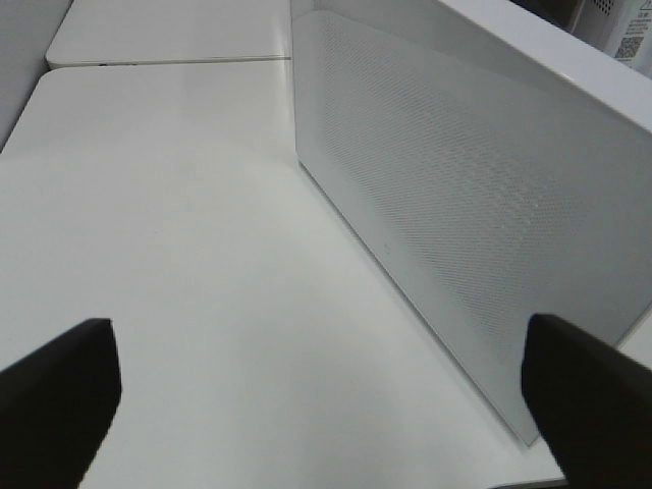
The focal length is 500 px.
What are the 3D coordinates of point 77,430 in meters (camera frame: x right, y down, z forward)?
(-0.049, 0.042, 0.102)

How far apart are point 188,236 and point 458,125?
0.281 m

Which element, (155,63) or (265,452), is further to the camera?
(155,63)

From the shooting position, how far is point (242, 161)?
531mm

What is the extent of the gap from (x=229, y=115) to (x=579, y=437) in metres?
0.538

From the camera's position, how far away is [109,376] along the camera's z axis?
11.5 centimetres

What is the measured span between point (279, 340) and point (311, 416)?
6.3 centimetres

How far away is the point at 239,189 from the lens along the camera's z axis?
0.502 meters

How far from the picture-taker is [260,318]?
40.3 centimetres

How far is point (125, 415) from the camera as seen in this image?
0.353 m

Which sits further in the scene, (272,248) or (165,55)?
(165,55)

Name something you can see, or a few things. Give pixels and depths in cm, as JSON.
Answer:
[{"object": "door", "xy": [469, 204], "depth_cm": 29.0}]

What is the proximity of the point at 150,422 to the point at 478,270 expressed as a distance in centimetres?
24.3

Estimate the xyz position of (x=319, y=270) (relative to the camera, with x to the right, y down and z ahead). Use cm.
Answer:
(-0.4, 4.2, 43.4)

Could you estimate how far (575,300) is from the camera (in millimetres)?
243

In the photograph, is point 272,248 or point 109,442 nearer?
point 109,442

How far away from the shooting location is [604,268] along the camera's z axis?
0.221 metres

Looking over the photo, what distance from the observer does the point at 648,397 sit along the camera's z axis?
82 millimetres
